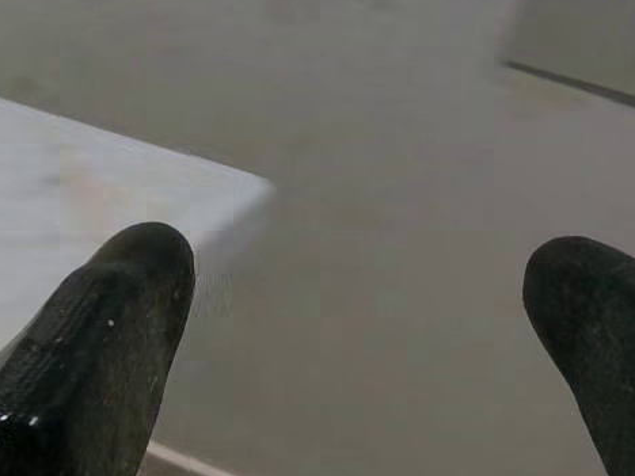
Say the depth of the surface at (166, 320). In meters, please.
Around 0.088 m.

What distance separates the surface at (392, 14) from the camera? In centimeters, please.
The camera is 60.1 cm from the surface at (392, 14).

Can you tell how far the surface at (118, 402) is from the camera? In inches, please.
2.8 in or so.

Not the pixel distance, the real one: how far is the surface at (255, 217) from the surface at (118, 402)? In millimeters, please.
Around 405 mm, point to point.

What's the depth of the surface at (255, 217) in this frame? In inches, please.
That's 18.6 in.

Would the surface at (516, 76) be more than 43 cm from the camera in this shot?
yes

